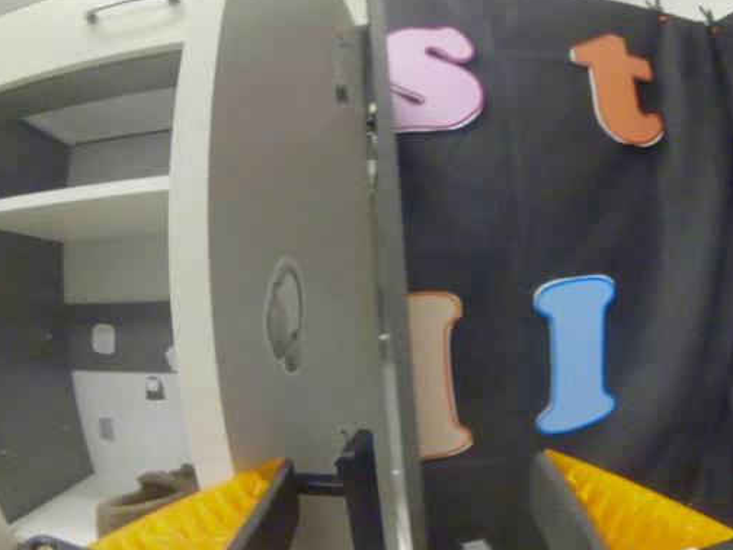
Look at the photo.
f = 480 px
Measured from the camera, the surface at 80,450 is 25 inches away.
The distance from the camera to the surface at 448,528 is 28 inches.
Going straight from the surface at 663,54 to the surface at 141,95 covers 40 inches.
The surface at 729,178 sits 28 inches from the camera.
The surface at 141,95 lies at roughly 19 inches from the camera.
In this image, the depth of the surface at 663,54 is roughly 30 inches.
